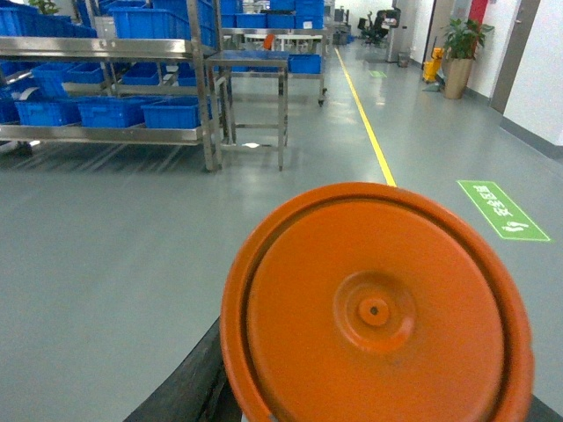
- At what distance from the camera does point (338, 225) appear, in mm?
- Approx. 70 mm
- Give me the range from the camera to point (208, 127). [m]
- Approx. 2.459 m
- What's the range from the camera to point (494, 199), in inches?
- Approx. 91.9 in
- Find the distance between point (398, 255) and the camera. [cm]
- Approx. 7.0 cm
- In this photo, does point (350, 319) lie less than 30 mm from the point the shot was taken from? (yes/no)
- No
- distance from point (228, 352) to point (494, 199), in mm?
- Approx. 2664 mm
